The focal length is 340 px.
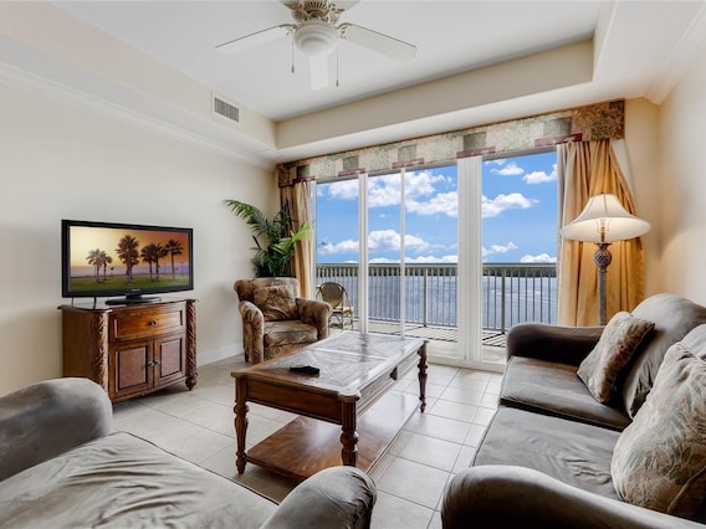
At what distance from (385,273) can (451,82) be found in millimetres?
2752

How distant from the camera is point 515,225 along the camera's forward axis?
11.7 ft

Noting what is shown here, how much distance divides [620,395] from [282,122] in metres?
3.86

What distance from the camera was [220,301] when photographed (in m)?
3.85

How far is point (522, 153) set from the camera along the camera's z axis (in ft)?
10.9

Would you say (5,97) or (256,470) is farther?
(5,97)

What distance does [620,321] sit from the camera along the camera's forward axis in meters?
1.81

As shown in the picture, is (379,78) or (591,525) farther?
(379,78)

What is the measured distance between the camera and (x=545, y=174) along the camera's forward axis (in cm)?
330

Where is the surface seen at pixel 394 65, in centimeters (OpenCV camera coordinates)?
(35, -166, 280)

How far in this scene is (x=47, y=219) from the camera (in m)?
2.51

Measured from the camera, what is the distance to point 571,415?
150 centimetres

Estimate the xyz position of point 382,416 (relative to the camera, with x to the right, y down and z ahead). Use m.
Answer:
(0.20, 1.04, 2.30)

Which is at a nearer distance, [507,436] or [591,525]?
[591,525]

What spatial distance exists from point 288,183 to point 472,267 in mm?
2560

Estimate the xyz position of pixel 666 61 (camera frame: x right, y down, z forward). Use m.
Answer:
(2.07, -1.34, 2.21)

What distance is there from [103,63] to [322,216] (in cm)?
263

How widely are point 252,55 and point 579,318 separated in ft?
11.5

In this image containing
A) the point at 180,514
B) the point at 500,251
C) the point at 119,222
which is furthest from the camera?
the point at 500,251

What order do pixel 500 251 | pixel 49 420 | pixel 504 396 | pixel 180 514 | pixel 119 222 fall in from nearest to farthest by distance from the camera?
pixel 180 514 → pixel 49 420 → pixel 504 396 → pixel 119 222 → pixel 500 251

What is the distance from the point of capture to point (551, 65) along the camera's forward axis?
8.55 feet

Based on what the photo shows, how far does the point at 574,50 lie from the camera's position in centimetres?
253

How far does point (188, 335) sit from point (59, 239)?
1.22 m
